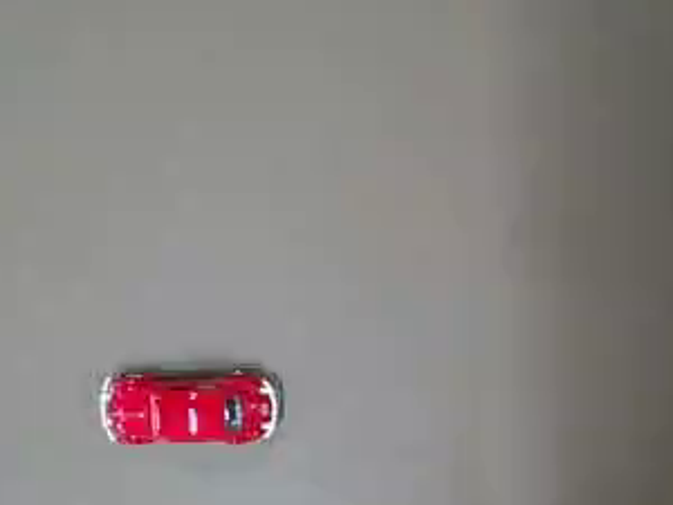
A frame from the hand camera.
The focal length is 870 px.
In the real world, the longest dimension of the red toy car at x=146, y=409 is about 0.12 m.
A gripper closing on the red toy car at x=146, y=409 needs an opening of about 0.04 m.
